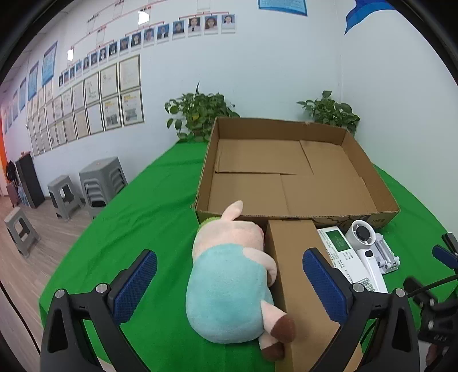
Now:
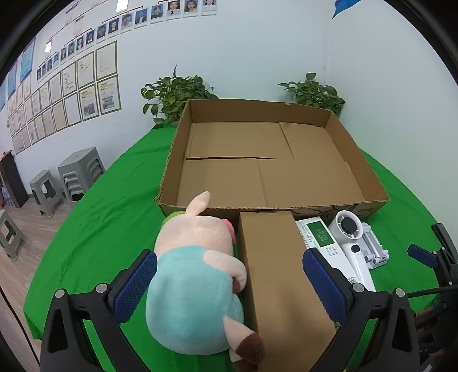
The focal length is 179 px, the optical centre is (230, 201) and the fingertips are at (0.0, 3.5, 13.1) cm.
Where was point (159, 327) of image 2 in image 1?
[199, 310]
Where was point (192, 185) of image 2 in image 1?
[222, 196]
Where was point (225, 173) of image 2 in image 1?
[251, 188]
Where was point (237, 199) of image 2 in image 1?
[262, 211]
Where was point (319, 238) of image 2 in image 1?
[336, 244]
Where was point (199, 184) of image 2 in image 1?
[228, 196]
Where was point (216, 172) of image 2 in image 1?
[244, 185]
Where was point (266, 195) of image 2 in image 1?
[288, 206]
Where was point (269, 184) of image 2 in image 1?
[291, 198]
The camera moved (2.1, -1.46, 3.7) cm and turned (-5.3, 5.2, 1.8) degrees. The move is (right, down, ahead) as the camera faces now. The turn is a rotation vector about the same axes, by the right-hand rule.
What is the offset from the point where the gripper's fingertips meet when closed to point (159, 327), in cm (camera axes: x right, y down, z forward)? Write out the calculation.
Same point in image 1: (199, 310)
Lens distortion: too large to triangulate
Estimated depth ≈ 11.1 cm
Right of the camera ≈ -5.8 cm
Down from the camera ≈ 10.3 cm
From the fingertips = (right, down, depth) - fingertips = (-5.8, 10.3, 11.1) - (0.0, 3.5, 13.1) = (-5.8, 6.8, -2.0) cm
Is that point where the fingertips would close? no
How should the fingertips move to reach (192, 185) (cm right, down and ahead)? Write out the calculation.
Same point in image 1: (222, 196)
Lens distortion: small
Without the rotation = (222, 196) rotated by (5.3, -5.2, -1.8) degrees = (205, 180)
Shift in x = 205 - 192 = 13 px
Pixels from centre = 205 - 230 = -25 px
Depth = (focal length × move right - pixels from centre × move ahead) / shift = (179 × 2.1 - (-25) × 3.7) / 13 = (375.9 - (-92.5)) / 13 = 468.4 / 13 = 36.0 cm
Right of the camera = (x - centre x) × depth / focal length = (192 - 230) × 36.0 / 179 = -7.6 cm
Down from the camera = (y - centre y) × depth / focal length = (185 - 201) × 36.0 / 179 = -3.2 cm
From the fingertips = (right, down, depth) - fingertips = (-7.6, -3.2, 36.0) - (0.0, 3.5, 13.1) = (-7.6, -6.7, 22.9) cm
Is that point where the fingertips would close? no
